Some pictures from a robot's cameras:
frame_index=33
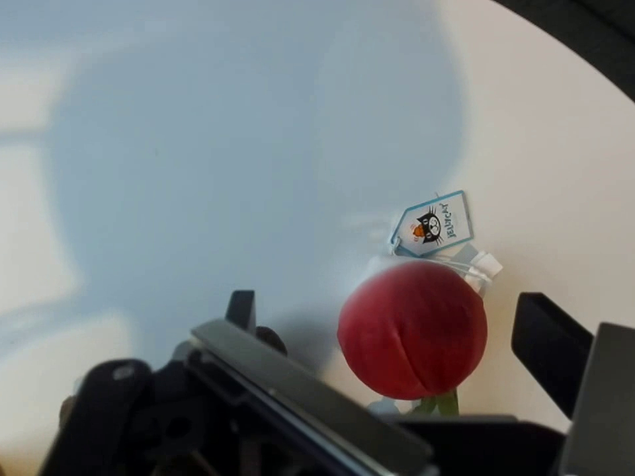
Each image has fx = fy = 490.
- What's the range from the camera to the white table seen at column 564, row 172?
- 296 millimeters
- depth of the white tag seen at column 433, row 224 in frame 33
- 296 millimeters
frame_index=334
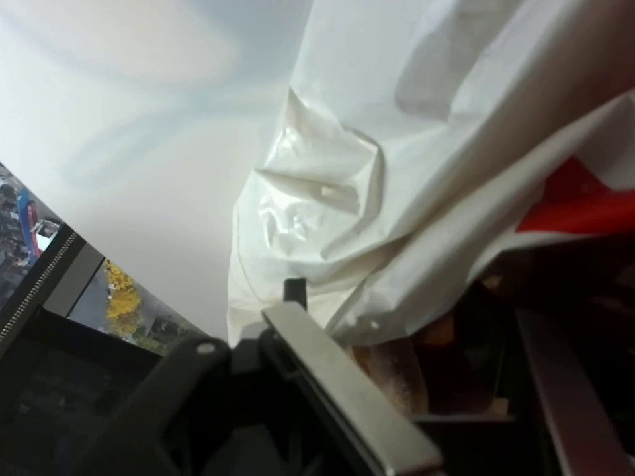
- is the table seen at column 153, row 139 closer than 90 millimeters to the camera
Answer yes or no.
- No
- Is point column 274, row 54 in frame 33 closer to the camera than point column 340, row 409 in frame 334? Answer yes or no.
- No
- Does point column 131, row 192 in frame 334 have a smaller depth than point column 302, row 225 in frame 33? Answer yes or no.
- Yes
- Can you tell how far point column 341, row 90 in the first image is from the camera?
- 272 millimeters
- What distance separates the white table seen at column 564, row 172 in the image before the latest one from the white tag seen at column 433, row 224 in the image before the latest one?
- 83 millimeters
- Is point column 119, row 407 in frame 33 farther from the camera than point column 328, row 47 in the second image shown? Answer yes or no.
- No
